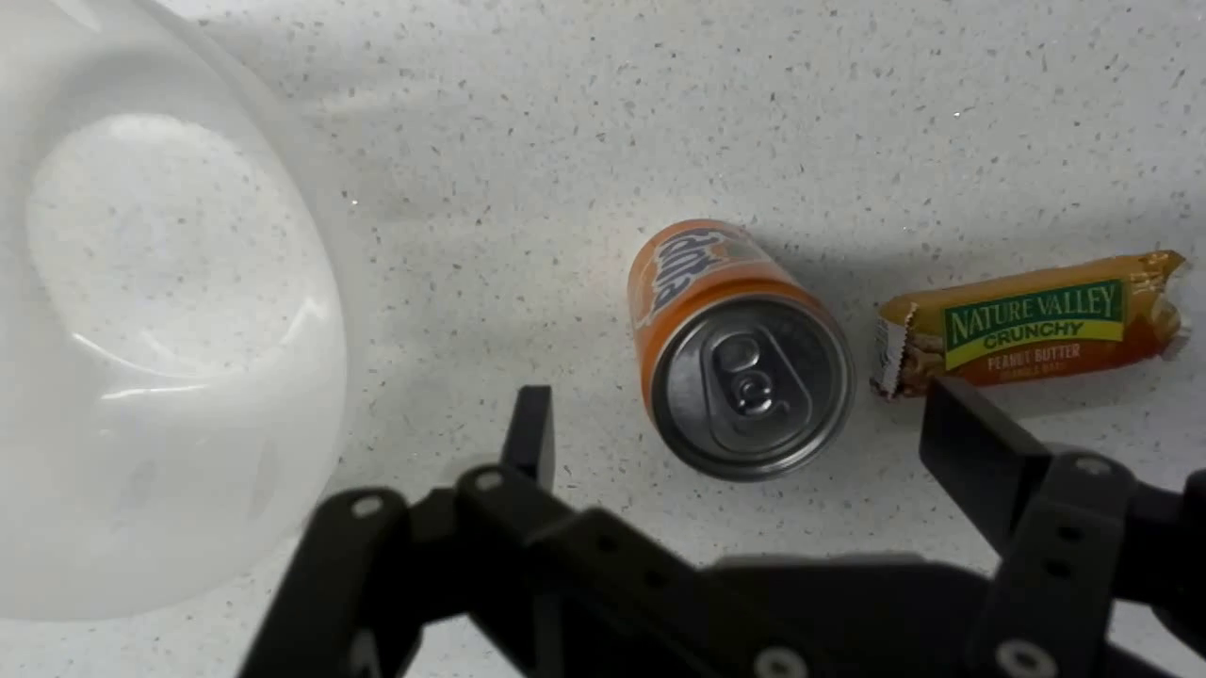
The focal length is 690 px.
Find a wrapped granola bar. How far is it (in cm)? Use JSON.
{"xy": [1032, 325], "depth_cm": 26.7}
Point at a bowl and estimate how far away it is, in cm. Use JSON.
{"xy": [178, 472], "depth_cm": 26.4}
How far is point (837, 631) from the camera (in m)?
0.085
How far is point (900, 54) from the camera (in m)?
0.253
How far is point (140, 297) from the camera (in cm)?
27.5
